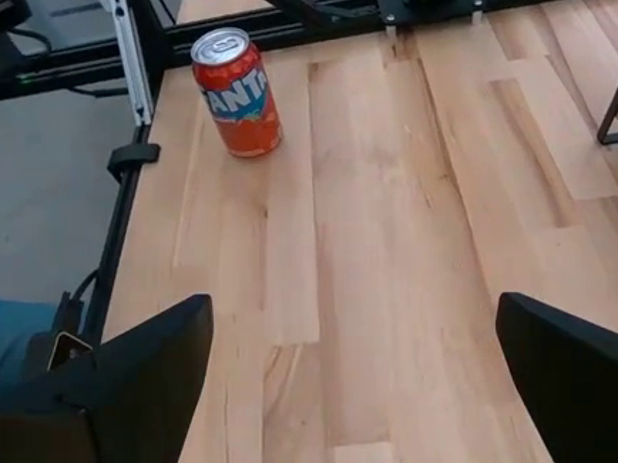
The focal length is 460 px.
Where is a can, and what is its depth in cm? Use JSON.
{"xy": [229, 76], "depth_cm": 41.2}
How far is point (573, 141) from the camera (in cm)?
44.5
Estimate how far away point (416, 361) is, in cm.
35.1
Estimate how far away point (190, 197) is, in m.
0.488
